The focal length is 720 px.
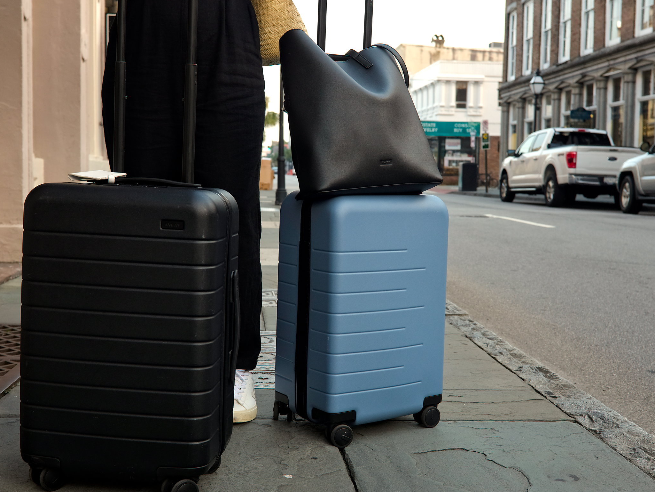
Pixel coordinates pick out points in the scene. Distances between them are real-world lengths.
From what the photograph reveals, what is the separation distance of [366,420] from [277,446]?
29 cm

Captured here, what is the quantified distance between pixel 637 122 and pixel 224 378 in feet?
80.4

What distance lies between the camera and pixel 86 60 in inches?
266

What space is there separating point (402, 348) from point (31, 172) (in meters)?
4.40

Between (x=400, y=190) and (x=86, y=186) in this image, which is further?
(x=400, y=190)

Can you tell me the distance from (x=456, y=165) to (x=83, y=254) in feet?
170

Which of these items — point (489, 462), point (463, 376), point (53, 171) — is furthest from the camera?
point (53, 171)

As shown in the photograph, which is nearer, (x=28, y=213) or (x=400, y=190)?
(x=28, y=213)

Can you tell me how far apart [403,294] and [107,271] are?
0.94m

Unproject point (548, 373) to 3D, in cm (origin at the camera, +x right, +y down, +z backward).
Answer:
(95, 55, -311)

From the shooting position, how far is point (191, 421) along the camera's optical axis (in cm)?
175

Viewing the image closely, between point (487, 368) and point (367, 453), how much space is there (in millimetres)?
1233

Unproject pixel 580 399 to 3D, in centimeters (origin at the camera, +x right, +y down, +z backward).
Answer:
(96, 58, -274)

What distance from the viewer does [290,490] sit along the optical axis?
6.12ft

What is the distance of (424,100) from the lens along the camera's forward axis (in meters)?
67.4

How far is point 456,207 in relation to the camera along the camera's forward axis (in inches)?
690

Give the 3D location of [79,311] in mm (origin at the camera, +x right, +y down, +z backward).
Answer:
(-602, 160, -1744)

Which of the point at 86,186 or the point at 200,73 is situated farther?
the point at 200,73

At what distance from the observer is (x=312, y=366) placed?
2234 mm

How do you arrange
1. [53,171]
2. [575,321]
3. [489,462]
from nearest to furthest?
[489,462]
[575,321]
[53,171]

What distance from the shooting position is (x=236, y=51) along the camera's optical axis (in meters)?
2.21

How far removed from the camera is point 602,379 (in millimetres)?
3416

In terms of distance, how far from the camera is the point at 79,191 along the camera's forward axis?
1.72m
